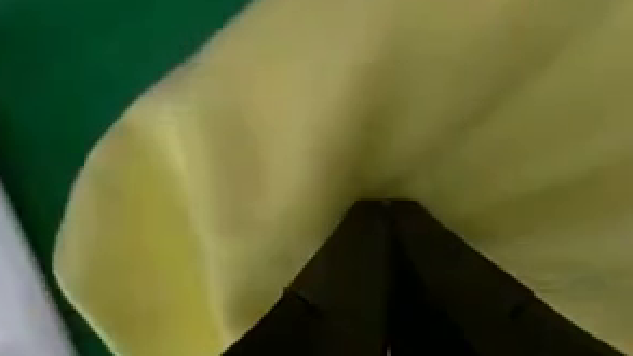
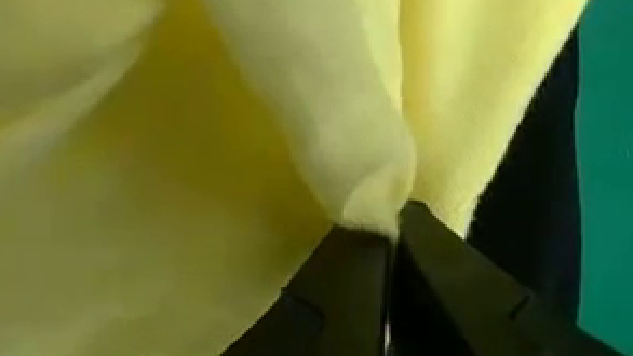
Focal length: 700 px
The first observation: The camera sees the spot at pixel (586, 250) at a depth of 10.6 cm.
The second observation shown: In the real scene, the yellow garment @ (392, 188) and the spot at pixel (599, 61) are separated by 13.0 cm, point to point.
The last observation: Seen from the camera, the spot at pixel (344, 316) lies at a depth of 7.0 cm.
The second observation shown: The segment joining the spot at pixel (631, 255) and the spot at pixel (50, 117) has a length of 18.2 cm.
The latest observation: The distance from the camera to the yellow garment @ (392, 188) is 10.7 cm.
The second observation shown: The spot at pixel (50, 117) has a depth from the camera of 10.6 cm.
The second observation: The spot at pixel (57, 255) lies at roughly 11.0 cm from the camera.
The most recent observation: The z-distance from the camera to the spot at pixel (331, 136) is 10.6 cm.
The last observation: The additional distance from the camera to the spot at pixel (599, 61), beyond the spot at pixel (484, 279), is 13.0 cm.
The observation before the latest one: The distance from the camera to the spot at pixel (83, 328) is 14.7 cm.
